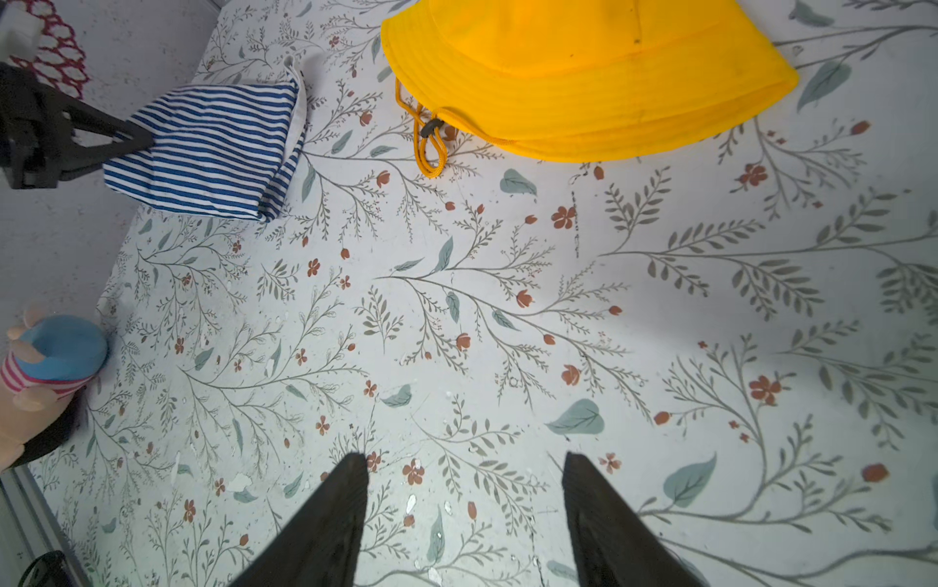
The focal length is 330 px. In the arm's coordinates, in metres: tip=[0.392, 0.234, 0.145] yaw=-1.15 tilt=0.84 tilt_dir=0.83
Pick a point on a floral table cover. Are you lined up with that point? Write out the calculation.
Floral table cover: at (506, 304)
Going straight down, the gripper lands at: (545, 425)
Error right in the picture ≈ -0.021 m
Error up in the picture ≈ 0.075 m
Picture right, in the arm's axes = (cos(yaw), sin(yaw)) = (cos(-1.15), sin(-1.15)) = (0.408, -0.913)
Picture up, in the arm's axes = (-sin(yaw), cos(yaw)) = (0.913, 0.408)
Move = error right · picture right + error up · picture up = -0.021 · (0.408, -0.913) + 0.075 · (0.913, 0.408) = (0.060, 0.050) m
New position = tip + move = (0.392, 0.234) + (0.060, 0.050) = (0.452, 0.284) m
Distance to move = √(0.060² + 0.050²) = 0.078 m
Lined up (within 0.02 m)? 0.078 ≥ 0.02, so no
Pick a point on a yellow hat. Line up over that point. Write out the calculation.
Yellow hat: at (585, 77)
Going straight down, the gripper lands at: (545, 425)
Error right in the picture ≈ 0.049 m
Error up in the picture ≈ 0.217 m
Picture right, in the arm's axes = (cos(yaw), sin(yaw)) = (cos(-1.15), sin(-1.15)) = (0.408, -0.913)
Picture up, in the arm's axes = (-sin(yaw), cos(yaw)) = (0.913, 0.408)
Move = error right · picture right + error up · picture up = 0.049 · (0.408, -0.913) + 0.217 · (0.913, 0.408) = (0.218, 0.044) m
New position = tip + move = (0.392, 0.234) + (0.218, 0.044) = (0.610, 0.278) m
Distance to move = √(0.218² + 0.044²) = 0.222 m
Lined up already (within 0.02 m)? 0.222 ≥ 0.02, so no
